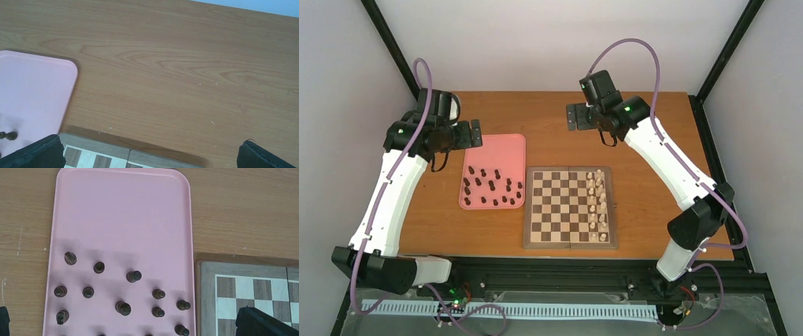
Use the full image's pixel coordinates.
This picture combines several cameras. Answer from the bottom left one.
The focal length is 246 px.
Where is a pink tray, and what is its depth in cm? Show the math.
Location: (117, 201)
Opposite edges: (48, 264), (193, 264)
Span in the image = 193 - 48 = 145 px
Actual span ~ 22.2 cm
Distance from the camera = focal length * actual span / span in the image = 246 * 22.2 / 145 = 37.7 cm
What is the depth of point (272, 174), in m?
0.45
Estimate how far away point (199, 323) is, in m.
0.36
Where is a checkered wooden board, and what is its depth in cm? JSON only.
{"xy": [224, 270], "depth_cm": 37.5}
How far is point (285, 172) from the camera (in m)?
0.46
